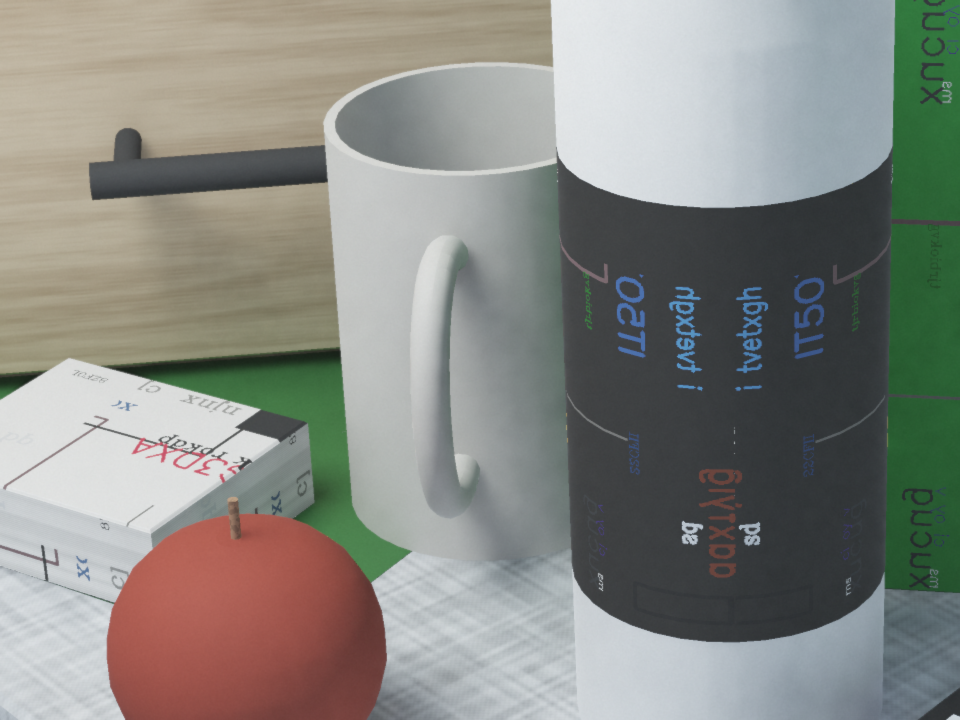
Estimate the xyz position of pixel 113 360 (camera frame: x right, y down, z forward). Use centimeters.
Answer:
(-11.3, 0.0, 89.4)

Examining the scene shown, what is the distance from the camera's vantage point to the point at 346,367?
2.610 ft

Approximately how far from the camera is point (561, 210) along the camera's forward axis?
66.0cm

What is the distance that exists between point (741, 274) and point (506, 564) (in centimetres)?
18.1

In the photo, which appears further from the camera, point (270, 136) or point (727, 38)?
point (270, 136)

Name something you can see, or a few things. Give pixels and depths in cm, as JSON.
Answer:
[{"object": "mug", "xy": [456, 308], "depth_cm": 75.8}]

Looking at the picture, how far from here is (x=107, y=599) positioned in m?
0.780

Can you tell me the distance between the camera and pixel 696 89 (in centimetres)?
61.4

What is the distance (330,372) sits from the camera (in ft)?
2.949

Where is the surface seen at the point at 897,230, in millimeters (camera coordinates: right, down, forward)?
(104, -32, 722)

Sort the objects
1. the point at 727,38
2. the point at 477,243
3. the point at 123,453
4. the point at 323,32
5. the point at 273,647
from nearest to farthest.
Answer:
the point at 727,38 < the point at 273,647 < the point at 477,243 < the point at 123,453 < the point at 323,32

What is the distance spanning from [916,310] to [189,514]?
0.199 metres

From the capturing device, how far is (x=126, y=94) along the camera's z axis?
856 millimetres

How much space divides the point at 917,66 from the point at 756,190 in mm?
97

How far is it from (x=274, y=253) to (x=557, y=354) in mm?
144

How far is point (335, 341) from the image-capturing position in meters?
0.898

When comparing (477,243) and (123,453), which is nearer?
(477,243)

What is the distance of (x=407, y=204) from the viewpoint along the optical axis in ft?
2.457
